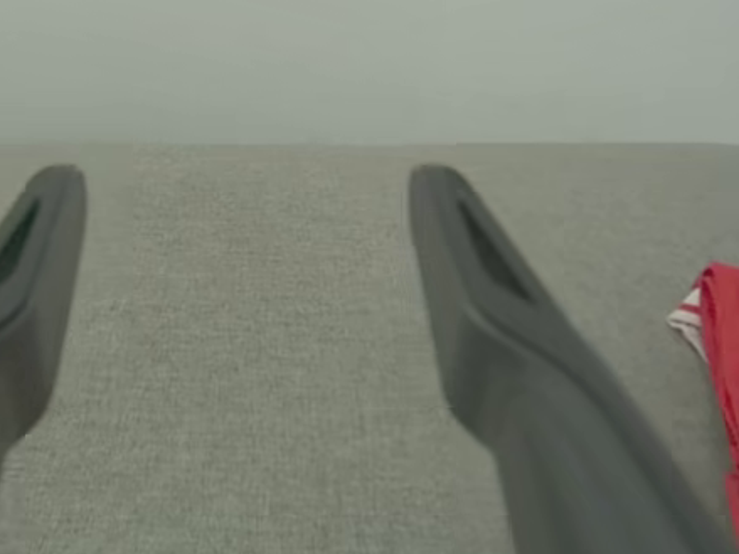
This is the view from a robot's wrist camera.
Q1. So which is further, the surface at x=138, y=470 or the surface at x=450, y=245?
A1. surface at x=138, y=470

Q2. I'd like the distance from the camera to the surface at x=483, y=372. I need it in m. Round it. Leave out the unit.
A2. 0.09

Q3. Estimate the distance between the camera and the surface at x=453, y=132. I need it in m. Round it. Leave out the unit.
A3. 0.69

